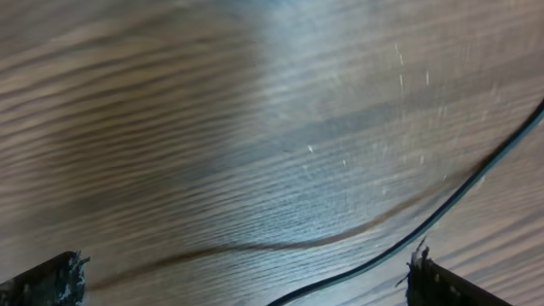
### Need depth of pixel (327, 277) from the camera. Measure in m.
0.199 meters

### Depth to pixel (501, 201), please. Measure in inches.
7.7 inches

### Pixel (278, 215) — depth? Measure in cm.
18.1 centimeters

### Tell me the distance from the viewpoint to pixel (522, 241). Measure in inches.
8.1 inches

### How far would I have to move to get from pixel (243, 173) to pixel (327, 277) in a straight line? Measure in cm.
8.4 centimeters

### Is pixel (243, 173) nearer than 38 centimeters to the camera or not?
yes

